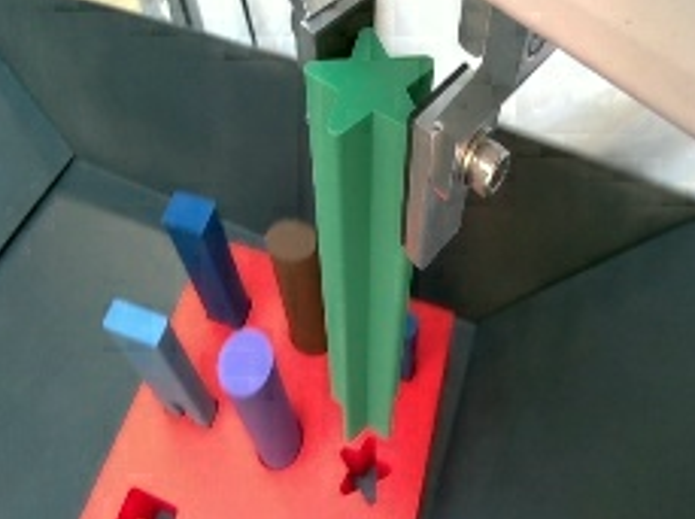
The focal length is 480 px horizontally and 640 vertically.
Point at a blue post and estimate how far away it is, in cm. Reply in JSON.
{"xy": [192, 223], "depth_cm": 31.5}
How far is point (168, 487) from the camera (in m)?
0.342
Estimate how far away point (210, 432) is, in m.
0.358
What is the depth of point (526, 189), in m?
0.349
